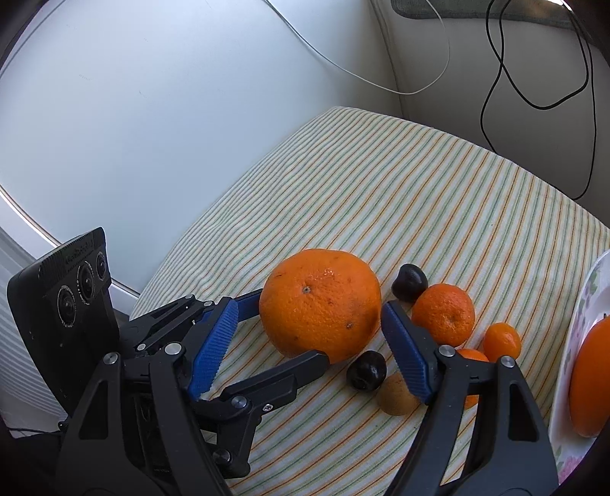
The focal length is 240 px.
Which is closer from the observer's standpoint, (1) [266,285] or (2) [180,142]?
(1) [266,285]

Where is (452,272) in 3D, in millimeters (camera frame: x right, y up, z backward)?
(99, -21, -136)

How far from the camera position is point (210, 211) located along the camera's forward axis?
0.288 m

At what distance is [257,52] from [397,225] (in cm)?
26.7

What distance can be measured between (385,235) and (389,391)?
0.113 meters

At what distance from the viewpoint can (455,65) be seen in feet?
0.805

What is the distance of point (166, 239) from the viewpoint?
278 mm

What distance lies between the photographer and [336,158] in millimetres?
246

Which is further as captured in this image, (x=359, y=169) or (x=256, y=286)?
(x=359, y=169)

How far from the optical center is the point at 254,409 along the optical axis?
7.7 cm

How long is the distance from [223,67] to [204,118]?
6.8 cm

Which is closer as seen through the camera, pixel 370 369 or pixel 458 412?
pixel 458 412

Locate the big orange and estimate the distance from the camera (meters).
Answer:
(320, 305), 0.112 meters

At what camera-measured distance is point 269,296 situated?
123 millimetres

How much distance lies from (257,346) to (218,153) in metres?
0.232

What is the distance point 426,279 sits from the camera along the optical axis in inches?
5.15

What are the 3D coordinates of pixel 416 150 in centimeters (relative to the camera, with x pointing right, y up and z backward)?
(11.2, 9.2, -20.7)

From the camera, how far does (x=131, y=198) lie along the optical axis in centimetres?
22.1

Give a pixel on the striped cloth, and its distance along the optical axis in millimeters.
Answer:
(438, 198), 169 millimeters
